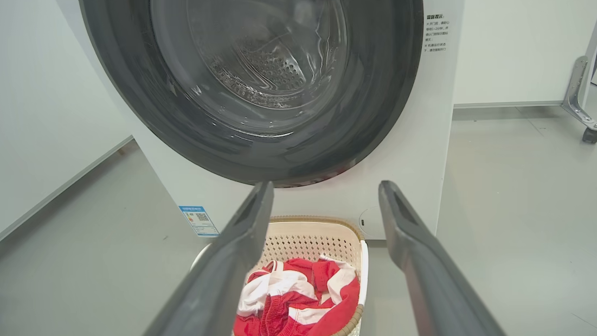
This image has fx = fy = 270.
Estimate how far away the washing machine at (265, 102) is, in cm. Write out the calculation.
Physical size ≈ 61.2 cm
Endpoints: (114, 102), (452, 102)
Size in pixels = 452 − 114 = 338 px
Distance from the camera = focal length × physical size ÷ size in pixels = 270 × 61.2 ÷ 338 = 48.9 cm
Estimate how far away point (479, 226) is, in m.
0.666
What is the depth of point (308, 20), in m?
0.419
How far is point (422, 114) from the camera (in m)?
0.451
